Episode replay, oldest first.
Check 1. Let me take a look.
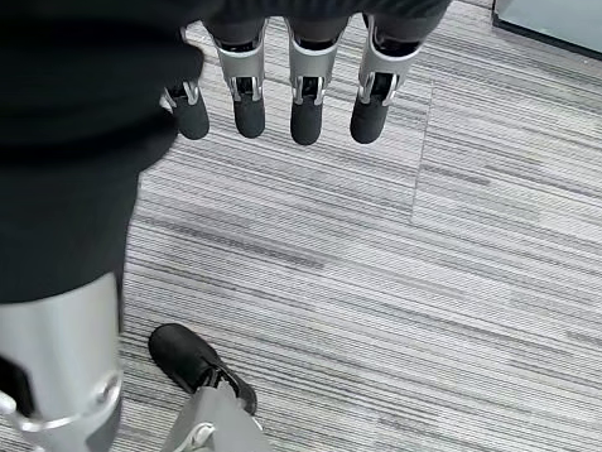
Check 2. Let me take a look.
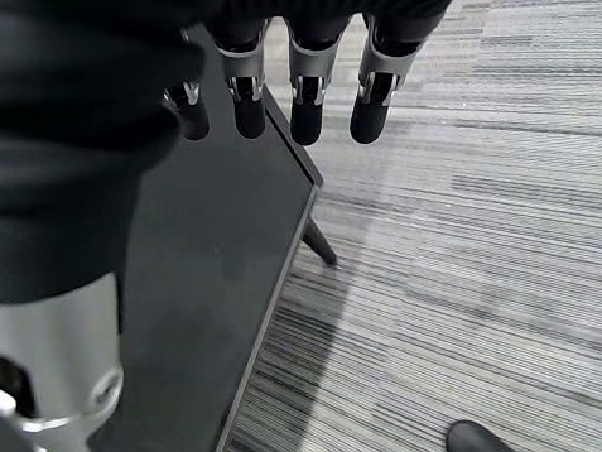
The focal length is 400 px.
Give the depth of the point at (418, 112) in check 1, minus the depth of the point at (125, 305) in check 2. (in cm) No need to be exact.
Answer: 44 centimetres
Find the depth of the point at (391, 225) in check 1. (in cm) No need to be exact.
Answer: 66 centimetres
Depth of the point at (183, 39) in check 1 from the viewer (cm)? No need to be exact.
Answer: 6 centimetres
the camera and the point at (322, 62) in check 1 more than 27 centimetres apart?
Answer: no
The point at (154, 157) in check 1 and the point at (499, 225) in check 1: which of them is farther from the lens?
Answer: the point at (499, 225) in check 1
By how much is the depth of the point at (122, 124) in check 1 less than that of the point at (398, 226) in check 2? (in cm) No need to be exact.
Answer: 64 centimetres
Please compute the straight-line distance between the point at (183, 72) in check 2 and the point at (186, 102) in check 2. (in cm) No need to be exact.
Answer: 8 centimetres
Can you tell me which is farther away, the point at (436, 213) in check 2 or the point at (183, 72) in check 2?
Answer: the point at (436, 213) in check 2
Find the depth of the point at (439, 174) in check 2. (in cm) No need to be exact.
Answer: 71 centimetres
